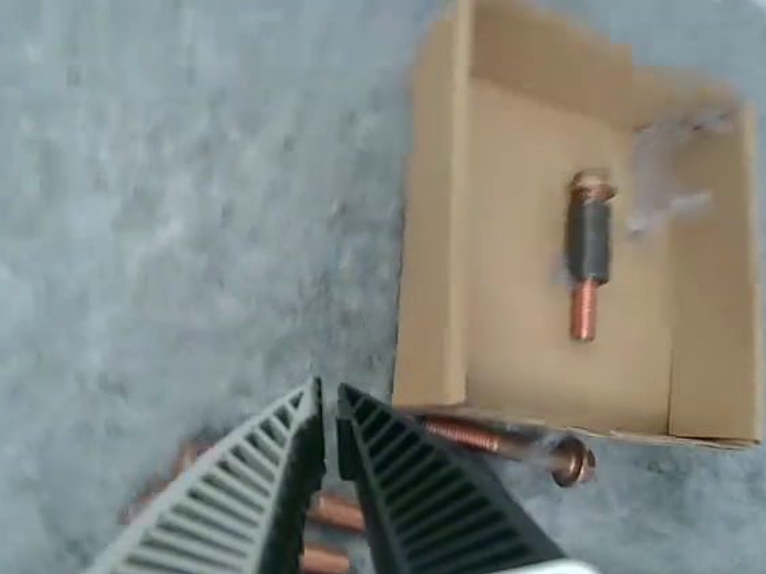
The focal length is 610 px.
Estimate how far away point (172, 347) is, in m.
0.195
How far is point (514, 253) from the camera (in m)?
0.257
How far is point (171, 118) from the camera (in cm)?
21.2
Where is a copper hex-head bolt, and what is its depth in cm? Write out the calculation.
Pixel: (587, 239)
Endpoints: (581, 341), (594, 169)
Span in pixels = sqrt((594 - 581)^2 + (341 - 169)^2) = 172 px
Real span: about 7.9 cm
Depth = focal length * real span / span in pixels = 610 * 7.9 / 172 = 28.0 cm
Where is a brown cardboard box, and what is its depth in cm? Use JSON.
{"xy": [526, 101], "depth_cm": 27.6}
